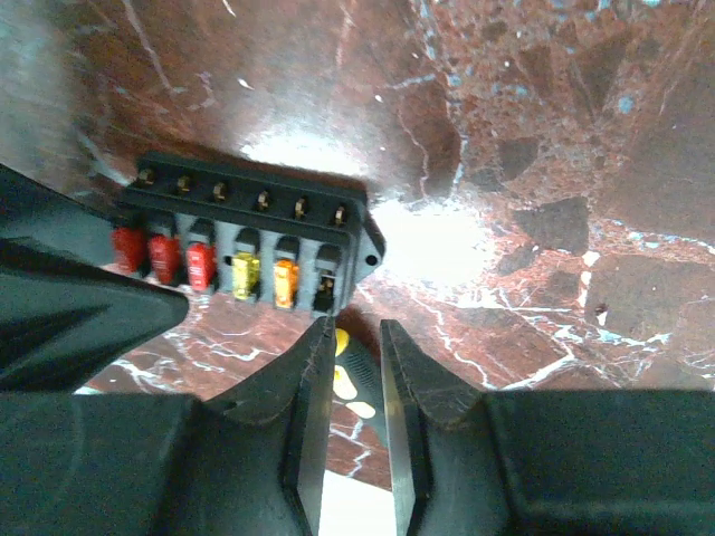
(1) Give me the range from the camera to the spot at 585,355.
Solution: It's roughly 19.9 cm from the lens.
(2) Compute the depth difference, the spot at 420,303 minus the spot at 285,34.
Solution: Roughly 5.6 cm farther from the camera.
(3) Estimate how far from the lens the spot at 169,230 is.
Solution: Approximately 16.1 cm.
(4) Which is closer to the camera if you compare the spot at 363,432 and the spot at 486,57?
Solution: The spot at 486,57, it seems.
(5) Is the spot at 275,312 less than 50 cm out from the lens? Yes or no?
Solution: yes
